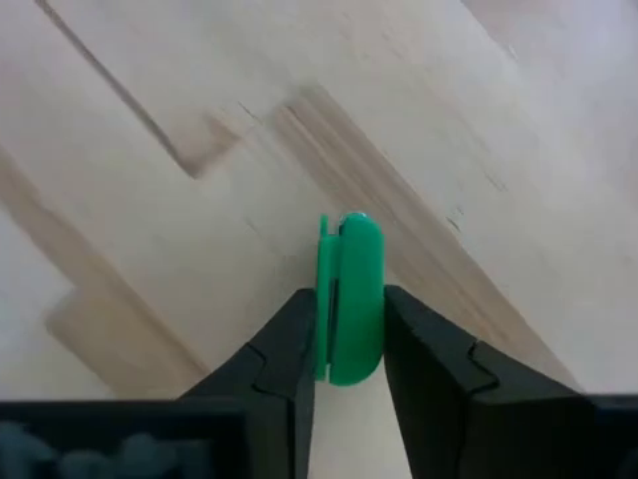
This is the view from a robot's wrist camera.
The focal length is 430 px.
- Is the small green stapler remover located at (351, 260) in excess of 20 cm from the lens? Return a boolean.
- false
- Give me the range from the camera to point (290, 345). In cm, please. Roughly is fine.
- 7 cm
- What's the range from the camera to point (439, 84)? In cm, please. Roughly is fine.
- 12 cm
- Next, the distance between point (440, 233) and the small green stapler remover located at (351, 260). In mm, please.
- 32 mm
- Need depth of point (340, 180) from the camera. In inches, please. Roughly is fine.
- 5 in
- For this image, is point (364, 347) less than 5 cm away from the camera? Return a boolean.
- false
